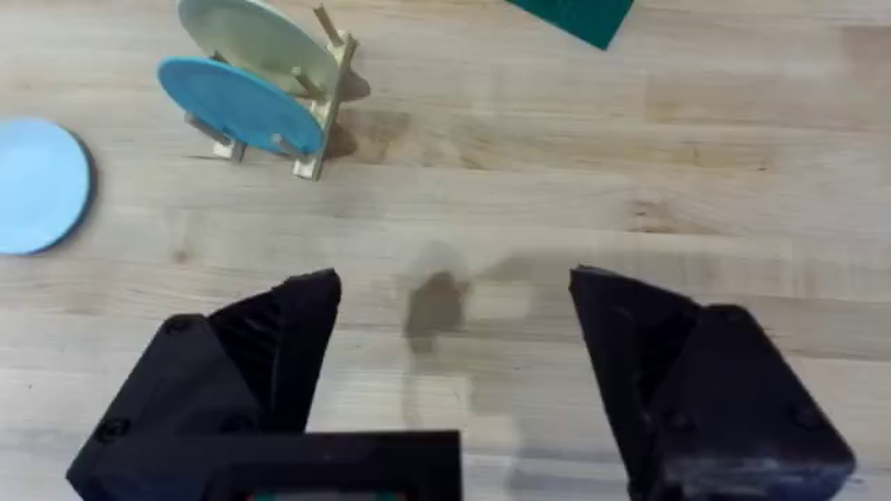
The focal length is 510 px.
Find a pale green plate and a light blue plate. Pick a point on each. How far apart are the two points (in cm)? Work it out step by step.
Pale green plate: pixel (258, 34), depth ≈ 35.4 cm
Light blue plate: pixel (34, 184), depth ≈ 42.5 cm
Offset in the image plane ≈ 23.6 cm
Depth offset = 42.5 − 35.4 = 7.1 cm
Total distance = √(offset in the image plane² + depth offset²) = √(23.6² + 7.1²) = 24.6 cm
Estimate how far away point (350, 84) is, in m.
0.430
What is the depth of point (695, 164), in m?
0.413
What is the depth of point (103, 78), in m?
0.438
